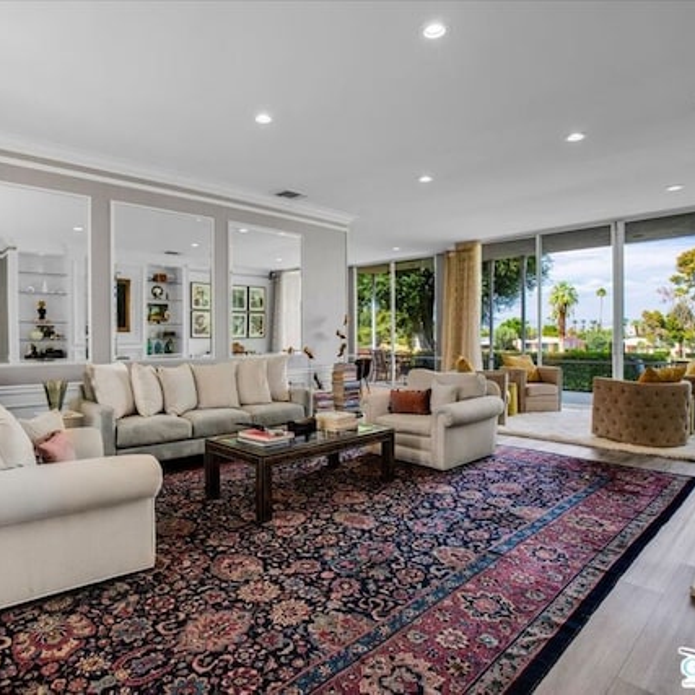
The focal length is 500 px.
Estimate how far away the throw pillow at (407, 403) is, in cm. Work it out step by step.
Endpoints: (389, 401), (430, 402)
True size ~ 38.1 cm
Size in the image = sqrt((430 - 389)**2 + (402 - 401)**2) = 41 px
Distance = focal length * true size / size in the image = 500 * 38.1 / 41 = 464.6 cm
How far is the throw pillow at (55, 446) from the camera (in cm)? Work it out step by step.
Endpoints: (35, 446), (73, 446)
True size ~ 18.3 cm
Size in the image = 73 - 35 = 38 px
Distance = focal length * true size / size in the image = 500 * 18.3 / 38 = 240.8 cm
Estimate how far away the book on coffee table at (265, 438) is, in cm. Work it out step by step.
Endpoints: (236, 436), (293, 438)
True size ~ 39.6 cm
Size in the image = sqrt((293 - 236)**2 + (438 - 436)**2) = 57 px
Distance = focal length * true size / size in the image = 500 * 39.6 / 57 = 347.4 cm
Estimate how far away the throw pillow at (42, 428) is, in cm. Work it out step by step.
Endpoints: (25, 432), (64, 422)
True size ~ 20.9 cm
Size in the image = sqrt((64 - 25)**2 + (432 - 422)**2) = 40 px
Distance = focal length * true size / size in the image = 500 * 20.9 / 40 = 261.2 cm
